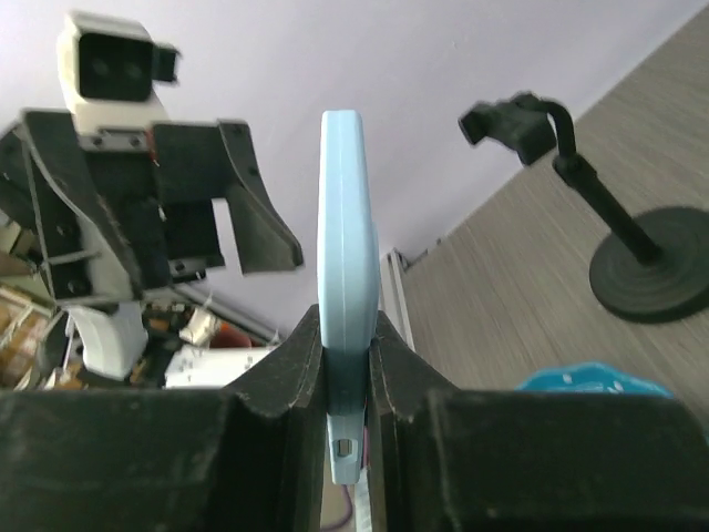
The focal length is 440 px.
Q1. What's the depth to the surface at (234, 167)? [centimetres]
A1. Around 26.6 cm.

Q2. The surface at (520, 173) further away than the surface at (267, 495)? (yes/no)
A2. yes

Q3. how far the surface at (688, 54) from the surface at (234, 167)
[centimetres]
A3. About 52.0 cm apart.

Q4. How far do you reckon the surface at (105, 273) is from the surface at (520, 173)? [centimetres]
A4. I'd say 54.5 cm.

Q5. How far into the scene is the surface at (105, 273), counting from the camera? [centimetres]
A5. That's 19.8 cm.

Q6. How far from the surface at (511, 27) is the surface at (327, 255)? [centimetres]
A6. Around 60.4 cm, point to point.

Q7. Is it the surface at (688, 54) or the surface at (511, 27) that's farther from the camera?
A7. The surface at (511, 27) lies farther out.

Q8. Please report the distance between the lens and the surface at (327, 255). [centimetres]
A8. It's 9.3 cm away.

